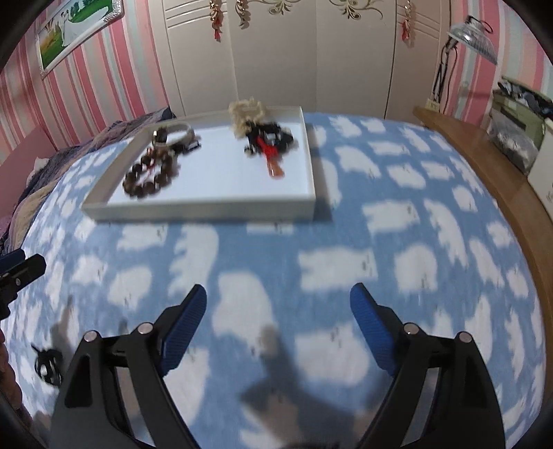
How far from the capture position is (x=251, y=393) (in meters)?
0.12

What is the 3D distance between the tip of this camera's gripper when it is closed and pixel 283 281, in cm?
5.6

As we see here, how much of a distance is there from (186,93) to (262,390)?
4.014ft

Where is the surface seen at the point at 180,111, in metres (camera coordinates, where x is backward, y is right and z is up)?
(-0.970, -0.539, 0.646)

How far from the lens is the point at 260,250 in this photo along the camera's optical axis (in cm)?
20.5

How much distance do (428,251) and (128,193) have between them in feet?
1.30

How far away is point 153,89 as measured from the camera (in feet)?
4.19

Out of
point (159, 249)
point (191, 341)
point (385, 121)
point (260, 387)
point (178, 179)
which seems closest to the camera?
point (260, 387)

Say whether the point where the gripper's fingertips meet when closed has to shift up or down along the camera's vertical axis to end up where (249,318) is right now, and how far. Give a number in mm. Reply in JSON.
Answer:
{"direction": "down", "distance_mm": 39}

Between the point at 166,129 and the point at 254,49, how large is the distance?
2.556 feet

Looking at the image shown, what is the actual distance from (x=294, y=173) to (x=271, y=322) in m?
0.19

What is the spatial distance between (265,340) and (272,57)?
3.591 feet

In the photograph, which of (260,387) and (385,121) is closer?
(260,387)

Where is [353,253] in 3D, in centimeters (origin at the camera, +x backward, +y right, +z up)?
(-19.8, 7.5, -2.6)

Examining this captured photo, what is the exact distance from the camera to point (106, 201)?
264 millimetres

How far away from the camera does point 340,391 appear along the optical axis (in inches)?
4.77

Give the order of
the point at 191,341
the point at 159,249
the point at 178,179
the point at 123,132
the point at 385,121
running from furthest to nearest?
the point at 123,132
the point at 385,121
the point at 178,179
the point at 159,249
the point at 191,341

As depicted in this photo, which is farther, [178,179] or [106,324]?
[178,179]

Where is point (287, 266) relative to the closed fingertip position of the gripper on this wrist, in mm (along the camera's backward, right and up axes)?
(-64, 8, 1)

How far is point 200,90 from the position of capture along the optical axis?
88.9 centimetres

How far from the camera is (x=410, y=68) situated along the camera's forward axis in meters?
0.72

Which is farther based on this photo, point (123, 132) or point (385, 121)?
point (123, 132)

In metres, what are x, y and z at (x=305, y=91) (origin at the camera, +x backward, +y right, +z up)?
(-0.924, 0.143, 0.694)

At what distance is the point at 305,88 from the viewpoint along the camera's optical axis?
91.1 cm

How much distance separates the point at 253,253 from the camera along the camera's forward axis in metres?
0.20

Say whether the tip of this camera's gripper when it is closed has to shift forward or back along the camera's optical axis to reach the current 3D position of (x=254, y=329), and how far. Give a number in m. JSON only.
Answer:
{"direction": "forward", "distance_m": 0.029}

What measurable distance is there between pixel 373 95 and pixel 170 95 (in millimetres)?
1097
